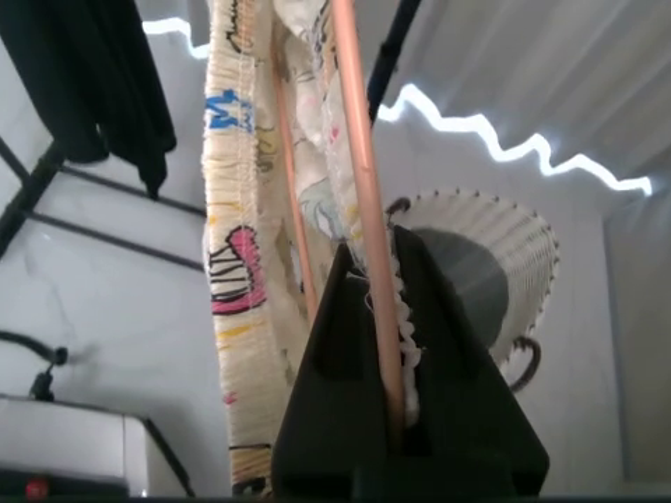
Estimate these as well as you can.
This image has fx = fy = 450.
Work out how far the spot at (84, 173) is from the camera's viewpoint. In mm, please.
Approximately 1179 mm.

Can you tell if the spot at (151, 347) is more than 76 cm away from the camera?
Yes.

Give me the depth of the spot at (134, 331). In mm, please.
Approximately 1065 mm.

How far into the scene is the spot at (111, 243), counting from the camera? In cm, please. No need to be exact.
Approximately 113 cm.

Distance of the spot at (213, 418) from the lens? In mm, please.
Approximately 1028 mm.

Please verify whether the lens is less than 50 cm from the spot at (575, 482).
No.

